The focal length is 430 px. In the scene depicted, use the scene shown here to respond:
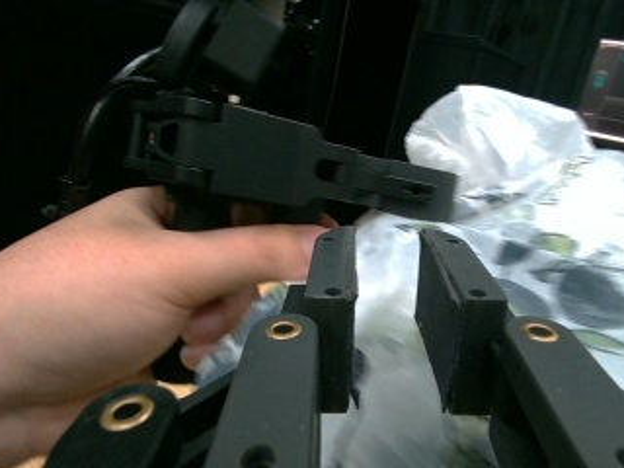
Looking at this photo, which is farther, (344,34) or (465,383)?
(344,34)

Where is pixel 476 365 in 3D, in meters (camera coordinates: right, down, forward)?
(0.030, 0.024, 0.075)

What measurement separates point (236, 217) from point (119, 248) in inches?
1.77

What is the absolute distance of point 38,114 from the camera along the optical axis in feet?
2.755

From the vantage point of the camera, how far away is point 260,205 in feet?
0.573

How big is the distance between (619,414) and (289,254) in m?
0.116

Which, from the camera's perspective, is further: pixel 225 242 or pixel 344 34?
pixel 344 34

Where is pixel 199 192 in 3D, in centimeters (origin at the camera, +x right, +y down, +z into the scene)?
(-4.3, -1.6, 16.9)

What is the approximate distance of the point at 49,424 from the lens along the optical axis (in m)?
0.151

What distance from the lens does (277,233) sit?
0.158 m

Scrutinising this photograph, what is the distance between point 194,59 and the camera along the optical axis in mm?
172

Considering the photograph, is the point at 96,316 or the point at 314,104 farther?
the point at 314,104

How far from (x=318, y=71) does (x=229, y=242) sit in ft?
4.721

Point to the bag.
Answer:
(562, 195)

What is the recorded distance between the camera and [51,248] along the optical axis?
0.146 metres

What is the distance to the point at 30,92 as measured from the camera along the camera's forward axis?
82.0cm

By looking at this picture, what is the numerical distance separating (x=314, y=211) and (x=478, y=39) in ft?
4.941

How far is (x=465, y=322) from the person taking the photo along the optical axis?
73 mm
